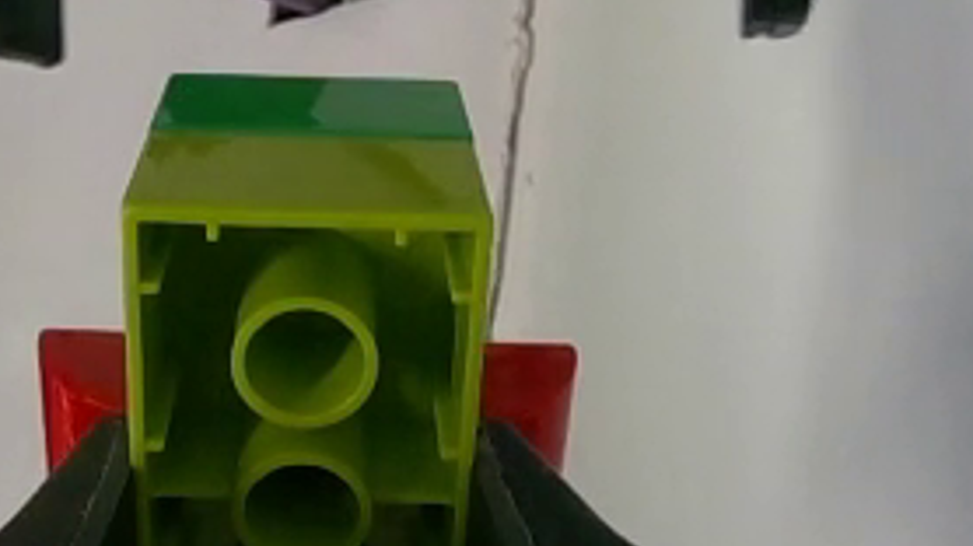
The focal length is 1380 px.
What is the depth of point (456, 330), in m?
0.123
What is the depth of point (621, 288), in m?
0.394
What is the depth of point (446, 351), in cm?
12.7
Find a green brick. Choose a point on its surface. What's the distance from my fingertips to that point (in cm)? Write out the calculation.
Where the fingertips would meet: pixel (304, 459), depth ≈ 14.9 cm
Green brick: pixel (309, 215), depth ≈ 11.7 cm
Forward = object depth − fingertip depth = 11.7 − 14.9 = -3.2 cm
Right of the fingertips ≈ 0.1 cm
Down from the fingertips ≈ -2.5 cm
Straight-line distance = √(forward² + right² + down²) = √((-3.2)² + 0.1² + (-2.5)²) = 4.1 cm
